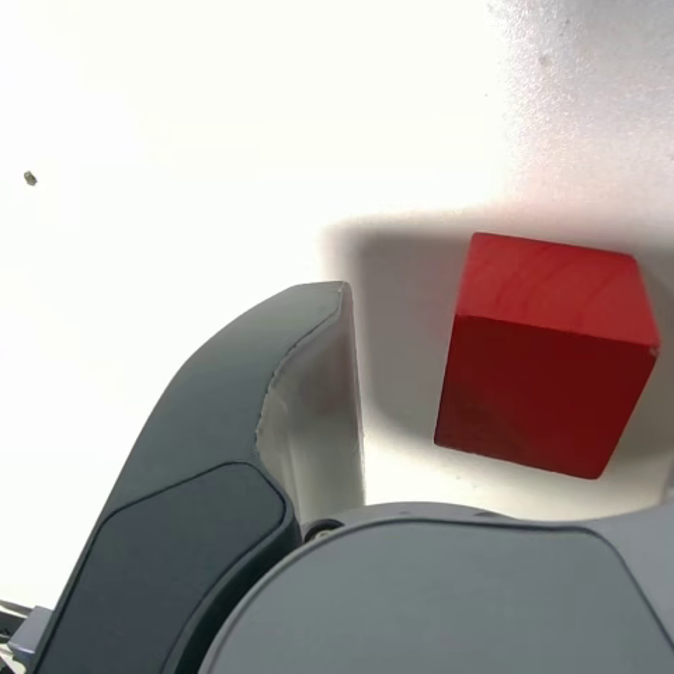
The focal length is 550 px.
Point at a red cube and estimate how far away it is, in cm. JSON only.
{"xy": [553, 347], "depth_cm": 10.7}
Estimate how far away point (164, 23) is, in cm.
13.3
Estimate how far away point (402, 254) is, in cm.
15.1
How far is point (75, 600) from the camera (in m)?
0.062
